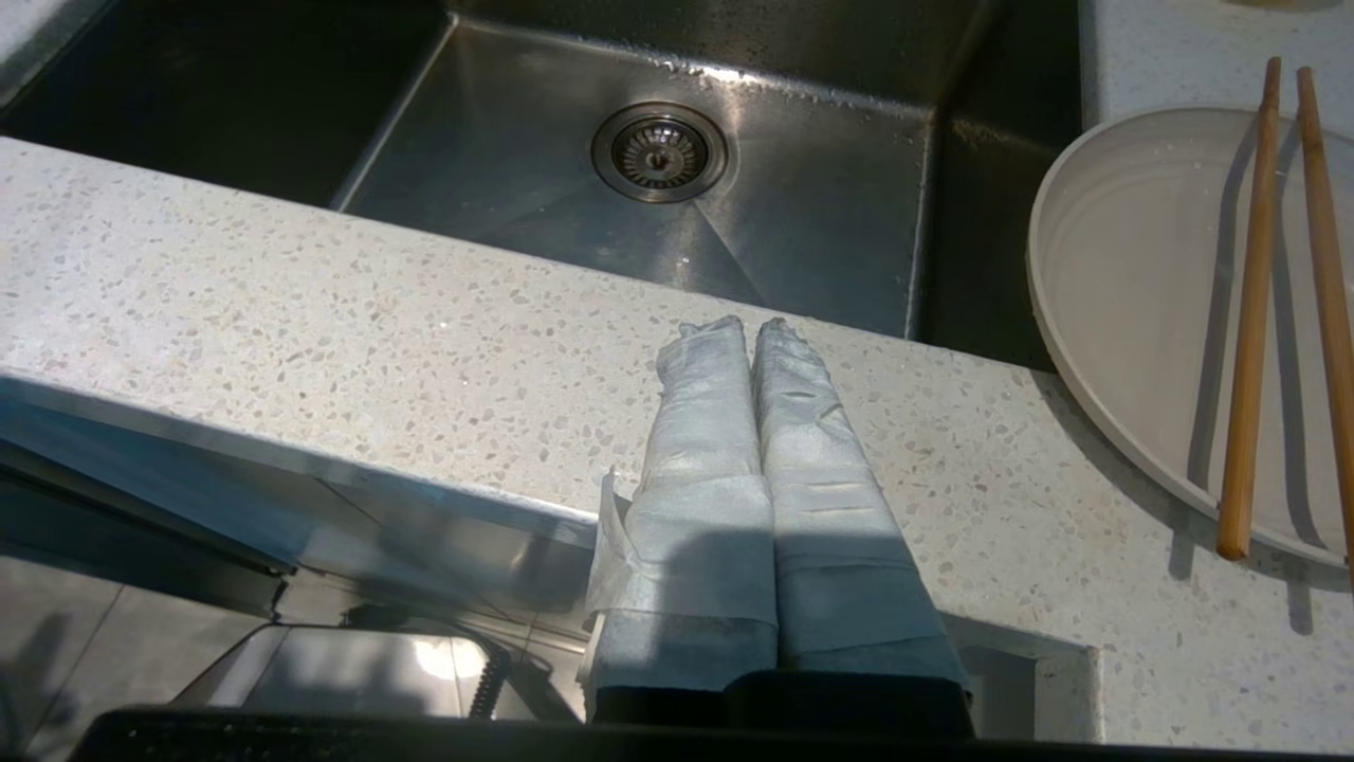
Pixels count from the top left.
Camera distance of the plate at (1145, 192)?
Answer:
The plate at (1145, 192) sits about 11.8 inches away.
